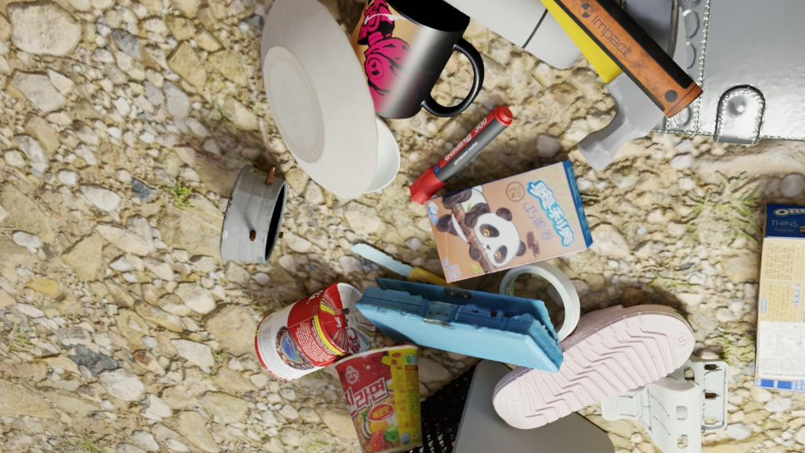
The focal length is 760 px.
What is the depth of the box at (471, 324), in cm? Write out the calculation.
Edge pixels: (356, 302), (558, 340)
True span across the view ≈ 22.6 cm
Span in the image = √((558 − 356)² + (340 − 302)²) = 206 px
Depth = focal length × true span / span in the image = 760 × 22.6 / 206 = 83.4 cm
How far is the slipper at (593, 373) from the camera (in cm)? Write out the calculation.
Edge pixels: (491, 399), (688, 321)
True span across the view ≈ 23.6 cm
Span in the image = √((688 − 491)² + (399 − 321)²) = 212 px
Depth = focal length × true span / span in the image = 760 × 23.6 / 212 = 84.6 cm
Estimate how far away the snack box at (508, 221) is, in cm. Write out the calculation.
Edge pixels: (435, 243), (581, 203)
True span across the view ≈ 14.9 cm
Span in the image = √((581 − 435)² + (243 − 203)²) = 151 px
Depth = focal length × true span / span in the image = 760 × 14.9 / 151 = 75.0 cm
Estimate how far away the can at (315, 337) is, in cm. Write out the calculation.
Edge pixels: (257, 356), (361, 313)
True span across the view ≈ 13.4 cm
Span in the image = √((361 − 257)² + (356 − 313)²) = 113 px
Depth = focal length × true span / span in the image = 760 × 13.4 / 113 = 90.1 cm
